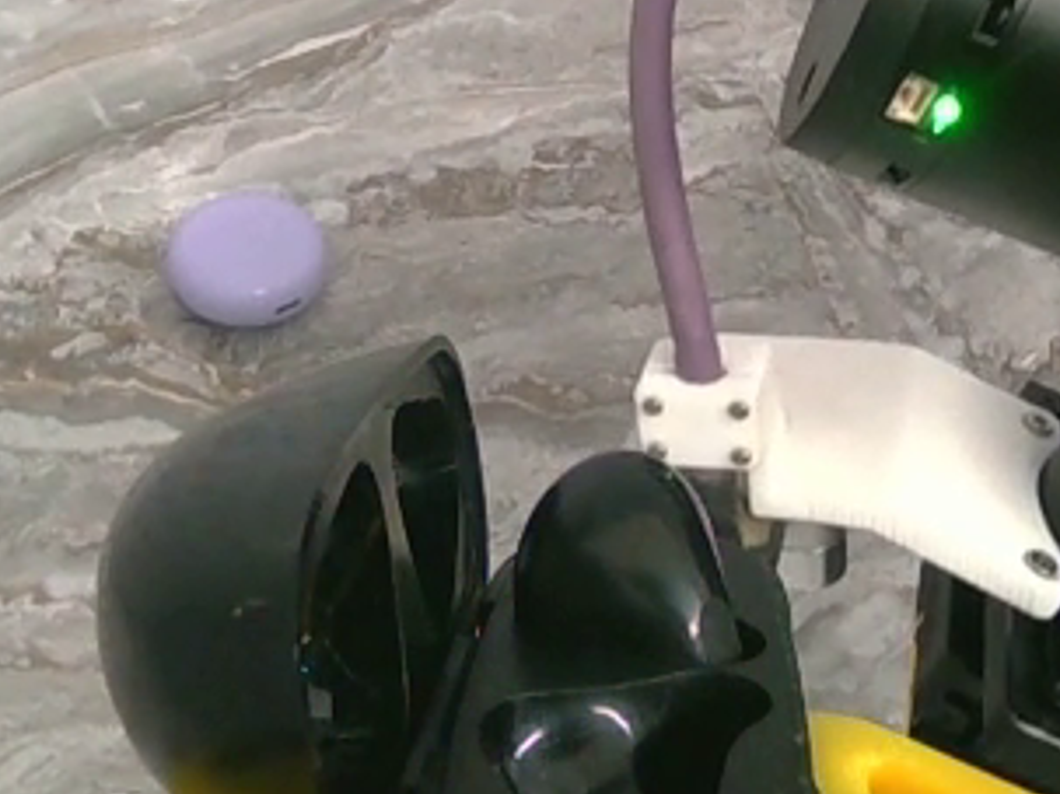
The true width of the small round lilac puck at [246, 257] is 5 cm.
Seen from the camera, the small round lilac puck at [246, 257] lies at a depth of 43 cm.
